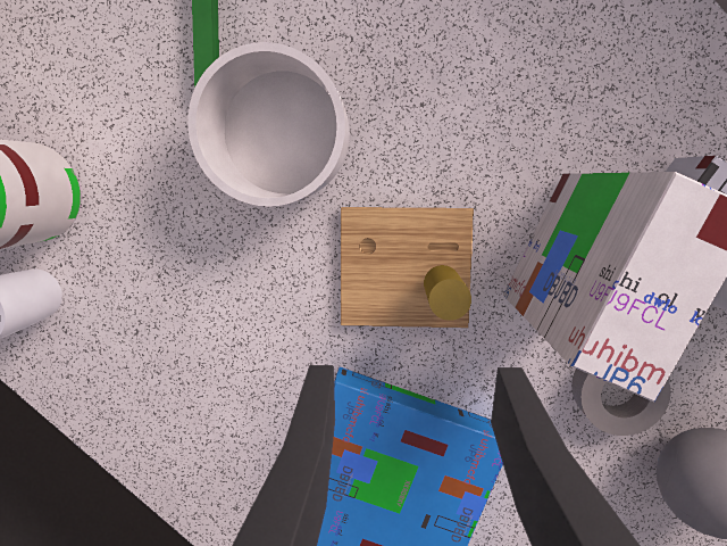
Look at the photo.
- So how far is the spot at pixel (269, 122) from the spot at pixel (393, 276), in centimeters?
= 12.9
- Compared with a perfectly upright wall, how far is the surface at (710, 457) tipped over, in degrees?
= 28
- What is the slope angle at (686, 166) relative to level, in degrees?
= 90
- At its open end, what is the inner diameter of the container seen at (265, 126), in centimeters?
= 8.0
